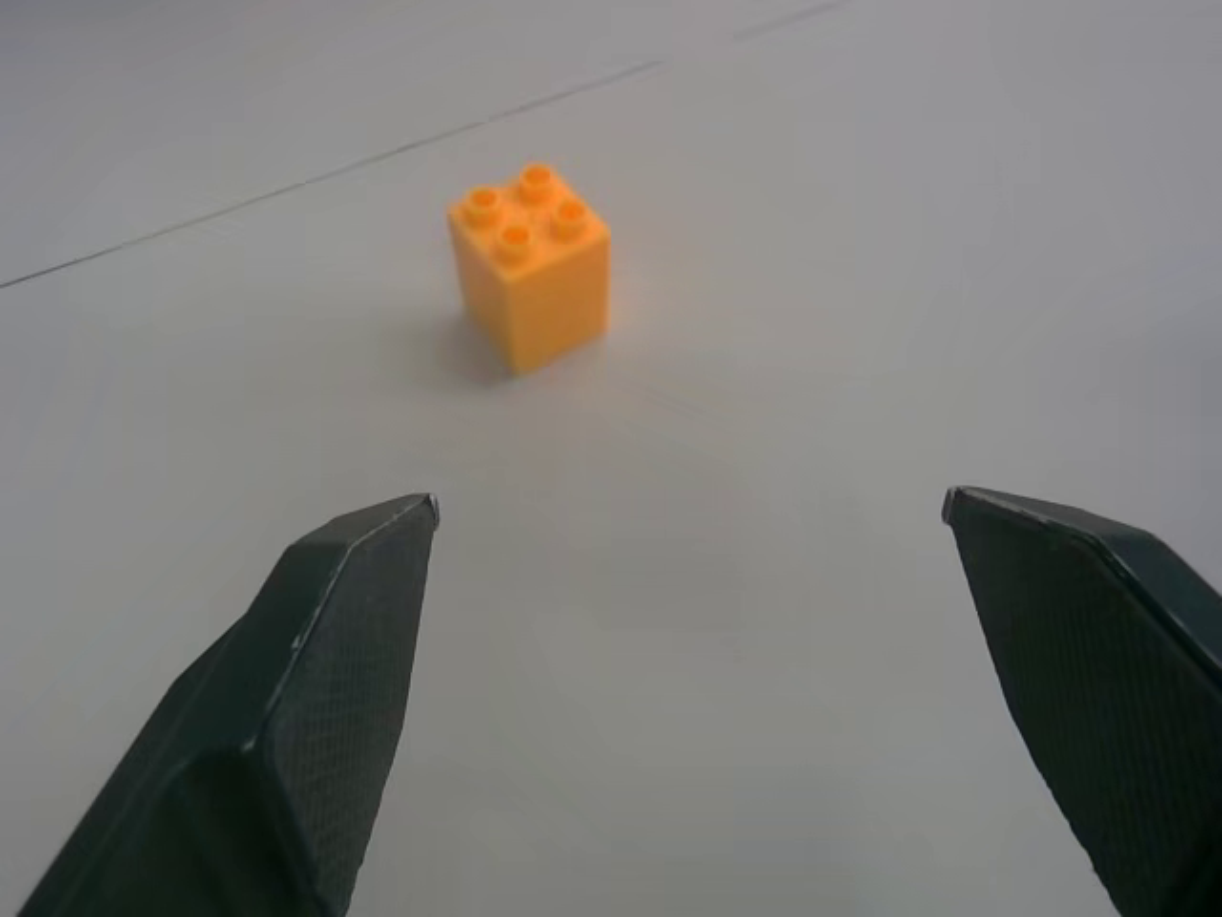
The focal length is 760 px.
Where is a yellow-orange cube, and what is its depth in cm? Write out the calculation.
Location: (529, 264)
Endpoints: (504, 186), (569, 349)
Apparent size = sqrt((569 - 504)^2 + (349 - 186)^2) = 175 px
True size: about 4.6 cm
Depth = focal length * true size / apparent size = 760 * 4.6 / 175 = 20.0 cm
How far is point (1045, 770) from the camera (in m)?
0.078
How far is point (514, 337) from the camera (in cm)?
19.7
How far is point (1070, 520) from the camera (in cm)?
7.8
